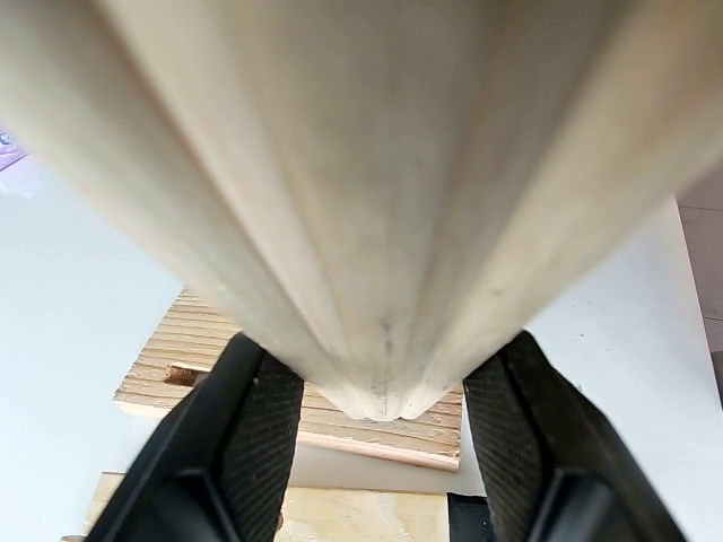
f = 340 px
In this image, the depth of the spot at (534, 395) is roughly 6.0 centimeters.
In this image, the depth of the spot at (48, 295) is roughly 34.0 centimeters.
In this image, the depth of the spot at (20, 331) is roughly 31.5 centimeters.
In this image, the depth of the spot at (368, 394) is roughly 8.2 centimeters.
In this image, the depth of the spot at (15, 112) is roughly 3.8 centimeters.
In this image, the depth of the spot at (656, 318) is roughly 23.7 centimeters.
